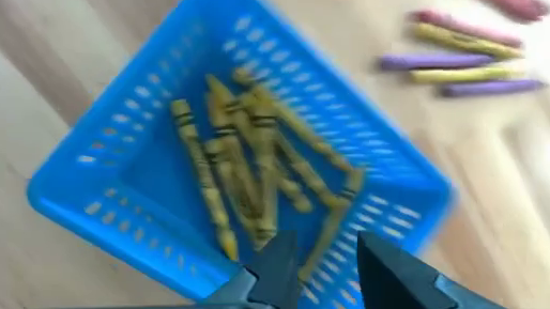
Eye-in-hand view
Operator: Which side border of the image, right or left, has less space between it and the purple crayon seen at column 394, row 61?
Robot: Right.
Operator: Would packing the yellow crayon seen at column 439, row 34 away shrink the tally of items left of the gripper in the camera's view?
Robot: No.
Operator: If you had to point to where the blue basket seen at column 112, row 186 is, would you point left or right of centre?
Robot: Left.
